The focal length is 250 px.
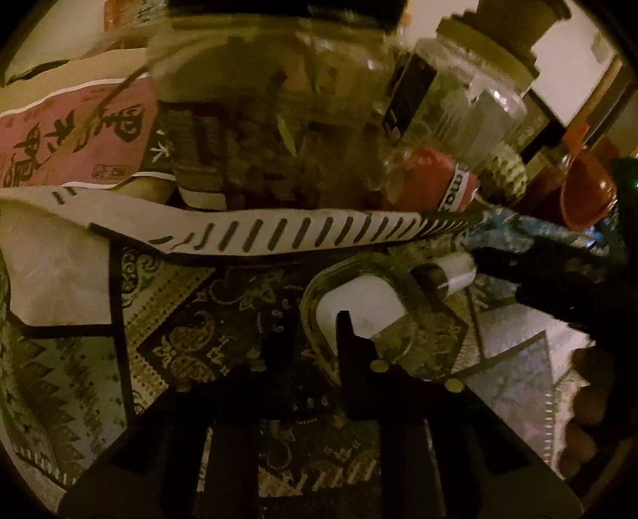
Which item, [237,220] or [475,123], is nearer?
[237,220]

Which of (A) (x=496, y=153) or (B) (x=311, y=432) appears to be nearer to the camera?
(B) (x=311, y=432)

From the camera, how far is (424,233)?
0.14 meters

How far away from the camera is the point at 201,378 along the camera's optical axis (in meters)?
0.11

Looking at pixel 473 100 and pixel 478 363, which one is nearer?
pixel 478 363

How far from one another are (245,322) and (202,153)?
9.2cm

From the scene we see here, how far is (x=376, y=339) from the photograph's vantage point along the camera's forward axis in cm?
14.4

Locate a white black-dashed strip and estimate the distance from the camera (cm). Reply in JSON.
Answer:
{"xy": [279, 236], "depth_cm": 10.2}

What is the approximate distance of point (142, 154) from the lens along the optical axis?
0.370 ft

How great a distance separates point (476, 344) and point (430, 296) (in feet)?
0.20

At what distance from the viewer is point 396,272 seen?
162mm

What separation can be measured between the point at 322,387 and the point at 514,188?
10.93 inches

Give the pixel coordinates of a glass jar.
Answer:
(471, 87)

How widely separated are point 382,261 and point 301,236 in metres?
0.07

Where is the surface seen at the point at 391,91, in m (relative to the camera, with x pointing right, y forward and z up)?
(0.051, 0.137, 0.116)

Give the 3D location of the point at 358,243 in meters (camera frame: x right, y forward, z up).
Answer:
(0.020, 0.121, 0.007)

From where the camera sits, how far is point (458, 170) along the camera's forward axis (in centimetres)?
14.2

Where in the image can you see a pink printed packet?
(75, 139)

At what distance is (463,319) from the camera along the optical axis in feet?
0.54

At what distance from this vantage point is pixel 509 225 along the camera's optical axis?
0.22 m
